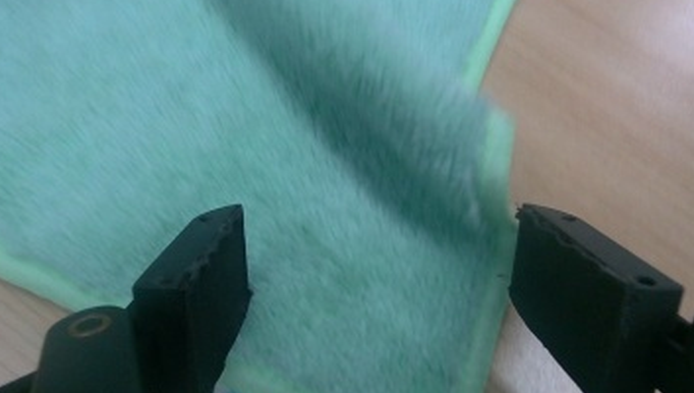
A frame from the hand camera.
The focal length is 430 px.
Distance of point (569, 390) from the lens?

102 millimetres

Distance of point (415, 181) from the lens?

105 millimetres

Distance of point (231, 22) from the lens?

136 millimetres

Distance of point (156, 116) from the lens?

120 millimetres

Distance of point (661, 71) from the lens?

139 millimetres

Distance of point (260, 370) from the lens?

91 millimetres

